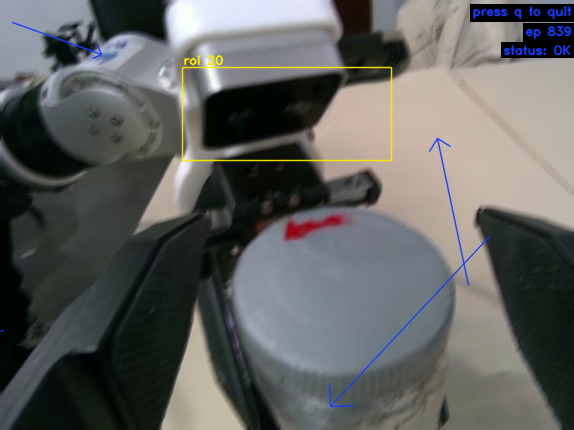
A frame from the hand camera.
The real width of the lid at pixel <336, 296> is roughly 4.0cm.
